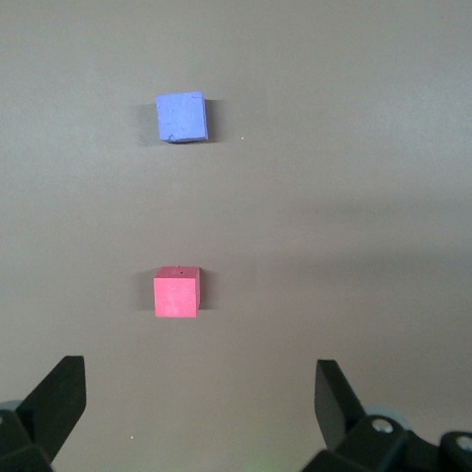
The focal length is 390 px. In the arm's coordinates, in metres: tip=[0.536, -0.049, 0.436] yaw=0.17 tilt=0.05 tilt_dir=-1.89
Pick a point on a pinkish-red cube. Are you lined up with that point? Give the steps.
Pinkish-red cube: pixel (177, 293)
Spot straight below the gripper: (226, 235)
Offset right in the image ≈ -0.071 m
Offset up in the image ≈ -0.074 m
Image right, in the arm's axes = (cos(yaw), sin(yaw)) = (cos(0.17), sin(0.17)) = (0.986, 0.169)
Image up, in the arm's axes = (-sin(yaw), cos(yaw)) = (-0.169, 0.986)
Move = offset right · image right + offset up · image up = -0.071 · (0.986, 0.169) + (-0.074) · (-0.169, 0.986) = (-0.057, -0.085) m
New position = tip + move = (0.536, -0.049) + (-0.057, -0.085) = (0.479, -0.134) m
Length of the move = √((-0.057)² + (-0.085)²) = 0.102 m
Lined up (within 0.02 m)? 0.102 ≥ 0.02, so no
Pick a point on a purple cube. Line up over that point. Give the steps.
Purple cube: pixel (180, 117)
Spot straight below the gripper: (226, 235)
Offset right in the image ≈ -0.055 m
Offset up in the image ≈ 0.168 m
Image right, in the arm's axes = (cos(yaw), sin(yaw)) = (cos(0.17), sin(0.17)) = (0.986, 0.169)
Image up, in the arm's axes = (-sin(yaw), cos(yaw)) = (-0.169, 0.986)
Move = offset right · image right + offset up · image up = -0.055 · (0.986, 0.169) + 0.168 · (-0.169, 0.986) = (-0.083, 0.156) m
New position = tip + move = (0.536, -0.049) + (-0.083, 0.156) = (0.453, 0.107) m
Length of the move = √((-0.083)² + 0.156²) = 0.177 m
Lined up already (within 0.02 m)? 0.177 ≥ 0.02, so no
